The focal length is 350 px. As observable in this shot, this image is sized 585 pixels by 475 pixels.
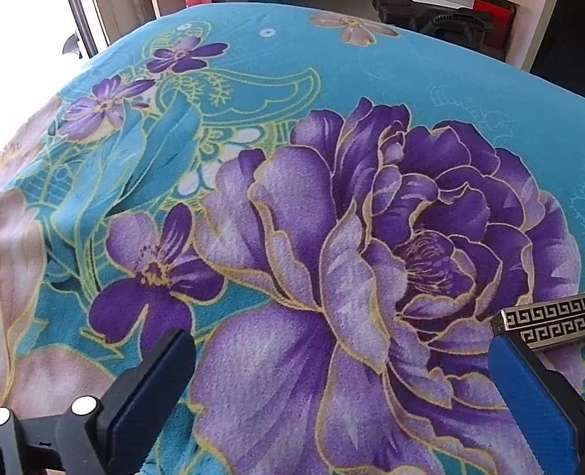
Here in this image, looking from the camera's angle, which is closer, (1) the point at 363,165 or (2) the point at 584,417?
(2) the point at 584,417

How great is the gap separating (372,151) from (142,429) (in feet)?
0.537

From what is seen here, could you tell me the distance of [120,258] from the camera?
5.98 inches

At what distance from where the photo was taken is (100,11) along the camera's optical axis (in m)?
0.956

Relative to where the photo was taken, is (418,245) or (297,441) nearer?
(297,441)

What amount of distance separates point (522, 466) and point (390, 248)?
0.112 m

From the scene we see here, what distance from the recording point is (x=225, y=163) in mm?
182

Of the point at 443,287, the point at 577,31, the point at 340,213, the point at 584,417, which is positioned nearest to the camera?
the point at 584,417

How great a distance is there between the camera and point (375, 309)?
137 mm

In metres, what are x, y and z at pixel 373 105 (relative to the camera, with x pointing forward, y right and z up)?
(0.202, 0.049, 0.081)

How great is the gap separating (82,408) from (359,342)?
100 mm

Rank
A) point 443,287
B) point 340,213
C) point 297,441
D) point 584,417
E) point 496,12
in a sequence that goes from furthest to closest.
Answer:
point 496,12, point 340,213, point 443,287, point 297,441, point 584,417

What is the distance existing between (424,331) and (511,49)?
1115 mm

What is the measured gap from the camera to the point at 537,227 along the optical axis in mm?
149

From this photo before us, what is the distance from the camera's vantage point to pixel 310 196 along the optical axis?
0.550 feet

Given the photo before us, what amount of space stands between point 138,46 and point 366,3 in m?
1.292

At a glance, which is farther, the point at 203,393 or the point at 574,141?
the point at 574,141

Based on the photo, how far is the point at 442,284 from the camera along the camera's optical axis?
141 millimetres

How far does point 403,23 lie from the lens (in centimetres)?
89.8

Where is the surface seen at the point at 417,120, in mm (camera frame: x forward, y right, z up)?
(192, 73, 70)

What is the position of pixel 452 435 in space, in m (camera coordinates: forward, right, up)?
(0.108, 0.058, -0.076)

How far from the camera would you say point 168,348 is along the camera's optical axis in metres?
0.099

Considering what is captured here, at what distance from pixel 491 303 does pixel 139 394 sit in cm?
13.9
